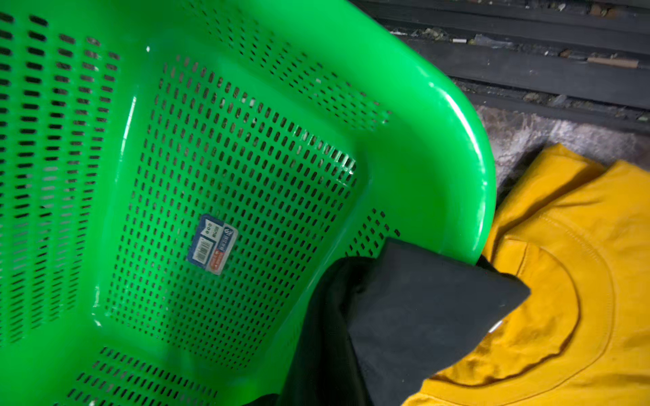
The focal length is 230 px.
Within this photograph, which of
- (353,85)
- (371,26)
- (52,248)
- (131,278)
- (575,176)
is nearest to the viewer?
(371,26)

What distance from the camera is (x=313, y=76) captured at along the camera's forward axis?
11.1 cm

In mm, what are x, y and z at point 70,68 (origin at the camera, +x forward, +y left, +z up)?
(133, 147, 76)

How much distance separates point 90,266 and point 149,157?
126 millimetres

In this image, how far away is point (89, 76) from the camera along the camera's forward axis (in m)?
0.145

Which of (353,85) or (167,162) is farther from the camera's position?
(167,162)

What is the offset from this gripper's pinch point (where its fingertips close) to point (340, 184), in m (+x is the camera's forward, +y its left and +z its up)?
(0.082, -0.014, 0.067)

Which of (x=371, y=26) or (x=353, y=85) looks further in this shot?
(x=353, y=85)

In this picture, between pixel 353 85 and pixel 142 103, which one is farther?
pixel 142 103

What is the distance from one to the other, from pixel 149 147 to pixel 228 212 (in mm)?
77

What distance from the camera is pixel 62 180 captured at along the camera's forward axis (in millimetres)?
160

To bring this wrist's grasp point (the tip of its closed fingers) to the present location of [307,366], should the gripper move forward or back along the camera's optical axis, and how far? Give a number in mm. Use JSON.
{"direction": "back", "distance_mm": 29}

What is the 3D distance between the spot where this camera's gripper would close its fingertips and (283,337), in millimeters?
147

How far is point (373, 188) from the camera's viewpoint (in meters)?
0.162

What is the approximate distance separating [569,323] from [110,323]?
1.407 ft

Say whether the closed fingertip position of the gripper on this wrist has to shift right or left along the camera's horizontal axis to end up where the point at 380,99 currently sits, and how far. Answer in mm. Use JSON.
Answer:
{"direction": "right", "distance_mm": 23}

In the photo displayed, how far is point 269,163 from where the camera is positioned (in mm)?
177

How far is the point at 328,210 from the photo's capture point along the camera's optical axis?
0.607 feet

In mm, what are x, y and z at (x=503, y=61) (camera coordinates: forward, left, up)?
(172, -138, 103)

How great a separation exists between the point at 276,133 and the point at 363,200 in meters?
0.080

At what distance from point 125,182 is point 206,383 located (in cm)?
21.8

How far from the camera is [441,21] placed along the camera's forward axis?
181mm

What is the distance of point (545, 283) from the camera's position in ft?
0.555

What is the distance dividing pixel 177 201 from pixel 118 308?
14.8cm

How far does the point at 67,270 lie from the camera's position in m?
0.201

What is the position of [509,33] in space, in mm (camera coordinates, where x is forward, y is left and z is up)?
(170, -141, 122)

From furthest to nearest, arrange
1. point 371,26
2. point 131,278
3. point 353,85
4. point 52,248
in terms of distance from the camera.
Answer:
point 131,278, point 52,248, point 353,85, point 371,26
